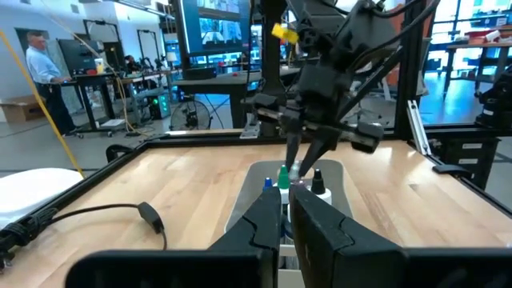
In gripper-forward terms, how far away is the pale grey tray @ (264, 169) from the tips? A rough figure will do. Tell me briefly. -> 27cm ahead.
